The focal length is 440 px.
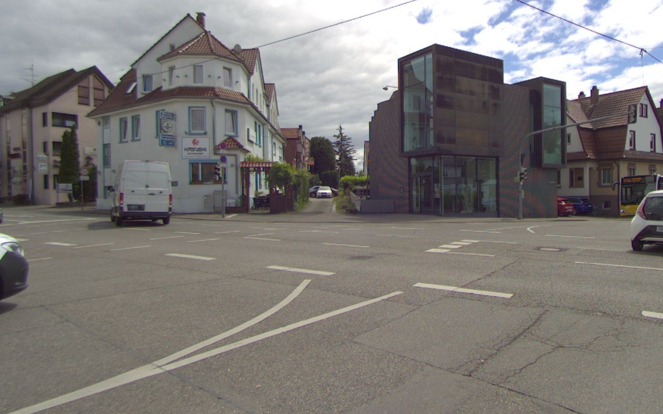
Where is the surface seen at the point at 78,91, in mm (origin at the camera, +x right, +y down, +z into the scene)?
(-26386, -11743, 48601)

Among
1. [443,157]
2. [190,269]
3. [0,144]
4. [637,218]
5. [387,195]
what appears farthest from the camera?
[443,157]

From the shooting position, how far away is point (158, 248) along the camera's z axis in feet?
33.7

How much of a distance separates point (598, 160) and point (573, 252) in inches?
1336

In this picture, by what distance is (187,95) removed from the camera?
29.8 m

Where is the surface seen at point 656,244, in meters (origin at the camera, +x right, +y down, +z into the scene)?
(7.85, 0.88, 10.16)

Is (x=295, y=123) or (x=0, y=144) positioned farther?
(x=295, y=123)

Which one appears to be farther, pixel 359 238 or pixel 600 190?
pixel 600 190

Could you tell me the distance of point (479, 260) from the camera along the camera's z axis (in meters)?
8.19

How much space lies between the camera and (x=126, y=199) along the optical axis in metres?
17.5

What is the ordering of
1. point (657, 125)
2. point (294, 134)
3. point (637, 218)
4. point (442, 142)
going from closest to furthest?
point (637, 218) < point (442, 142) < point (657, 125) < point (294, 134)

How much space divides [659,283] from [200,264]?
7430mm

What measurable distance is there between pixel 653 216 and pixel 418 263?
5746 millimetres

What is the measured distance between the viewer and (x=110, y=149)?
35042 millimetres

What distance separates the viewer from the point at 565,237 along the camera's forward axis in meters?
11.9

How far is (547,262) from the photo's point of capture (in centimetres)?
785

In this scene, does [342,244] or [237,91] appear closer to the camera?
[342,244]

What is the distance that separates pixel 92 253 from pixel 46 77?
161ft

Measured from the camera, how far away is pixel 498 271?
7193 mm

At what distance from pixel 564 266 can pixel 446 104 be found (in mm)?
19571

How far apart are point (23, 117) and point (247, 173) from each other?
3012 centimetres

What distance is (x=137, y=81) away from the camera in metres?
32.9

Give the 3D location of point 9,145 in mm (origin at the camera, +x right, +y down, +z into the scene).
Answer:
(-34535, -6416, 50697)
